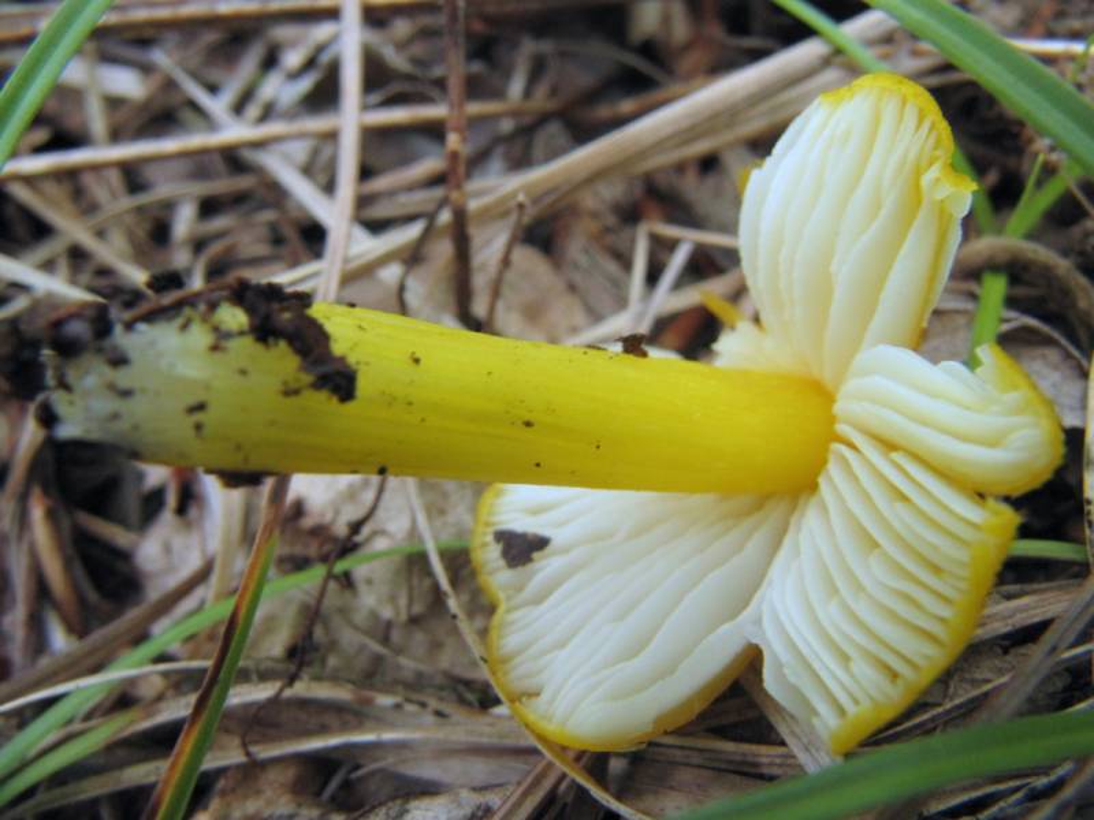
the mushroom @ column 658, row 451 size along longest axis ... 0.077 m
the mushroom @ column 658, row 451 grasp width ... 0.051 m
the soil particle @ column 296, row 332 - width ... 0.004 m
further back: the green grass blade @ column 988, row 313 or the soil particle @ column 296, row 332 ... the green grass blade
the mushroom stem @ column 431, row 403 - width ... 0.011 m
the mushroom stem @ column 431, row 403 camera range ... 0.092 m
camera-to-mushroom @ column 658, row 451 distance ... 0.099 m
